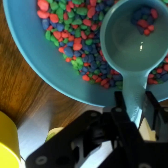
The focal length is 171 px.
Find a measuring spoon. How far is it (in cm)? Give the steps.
Pixel: (135, 58)
Edge pixels: (100, 43), (156, 66)
Apparent span = sqrt((156 - 100)**2 + (66 - 43)**2) = 61 px
True span ~ 5.3 cm
Distance = focal length * true span / apparent span = 171 * 5.3 / 61 = 14.9 cm
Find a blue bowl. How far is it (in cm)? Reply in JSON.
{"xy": [30, 37], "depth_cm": 14.2}
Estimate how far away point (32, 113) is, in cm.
29.3
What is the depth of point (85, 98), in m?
0.18
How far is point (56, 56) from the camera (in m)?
0.17
